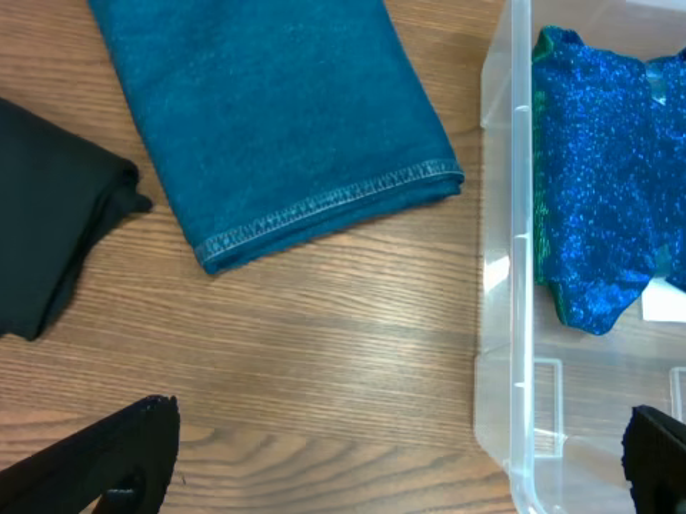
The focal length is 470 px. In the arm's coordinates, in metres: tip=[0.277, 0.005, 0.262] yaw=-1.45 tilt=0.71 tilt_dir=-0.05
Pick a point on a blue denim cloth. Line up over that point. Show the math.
Blue denim cloth: pixel (287, 120)
Where the gripper would land: (346, 384)
Gap right in the image ~ -0.052 m
Gap up in the image ~ 0.189 m
Image right, in the arm's axes = (cos(yaw), sin(yaw)) = (cos(-1.45), sin(-1.45)) = (0.121, -0.993)
Image up, in the arm's axes = (-sin(yaw), cos(yaw)) = (0.993, 0.121)
Move = gap right * image right + gap up * image up = -0.052 * (0.121, -0.993) + 0.189 * (0.993, 0.121) = (0.181, 0.075) m
Goal = tip + move = (0.277, 0.005) + (0.181, 0.075) = (0.458, 0.080) m
Length of the move = sqrt(0.181**2 + 0.075**2) = 0.196 m
Lined up already (within 0.02 m)? 0.196 >= 0.02, so no
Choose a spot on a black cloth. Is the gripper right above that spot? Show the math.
Black cloth: pixel (40, 194)
Where the gripper would land: (346, 384)
Gap right in the image ~ -0.216 m
Gap up in the image ~ 0.126 m
Image right, in the arm's axes = (cos(yaw), sin(yaw)) = (cos(-1.45), sin(-1.45)) = (0.121, -0.993)
Image up, in the arm's axes = (-sin(yaw), cos(yaw)) = (0.993, 0.121)
Move = gap right * image right + gap up * image up = -0.216 * (0.121, -0.993) + 0.126 * (0.993, 0.121) = (0.099, 0.230) m
Goal = tip + move = (0.277, 0.005) + (0.099, 0.230) = (0.376, 0.235) m
Length of the move = sqrt(0.099**2 + 0.230**2) = 0.250 m
Lined up (within 0.02 m)? 0.250 >= 0.02, so no
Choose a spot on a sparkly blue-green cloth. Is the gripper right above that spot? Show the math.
Sparkly blue-green cloth: pixel (646, 214)
Where the gripper would land: (346, 384)
Gap right in the image ~ 0.246 m
Gap up in the image ~ 0.139 m
Image right, in the arm's axes = (cos(yaw), sin(yaw)) = (cos(-1.45), sin(-1.45)) = (0.121, -0.993)
Image up, in the arm's axes = (-sin(yaw), cos(yaw)) = (0.993, 0.121)
Move = gap right * image right + gap up * image up = 0.246 * (0.121, -0.993) + 0.139 * (0.993, 0.121) = (0.168, -0.227) m
Goal = tip + move = (0.277, 0.005) + (0.168, -0.227) = (0.445, -0.222) m
Length of the move = sqrt(0.168**2 + (-0.227)**2) = 0.282 m
Lined up (within 0.02 m)? 0.282 >= 0.02, so no
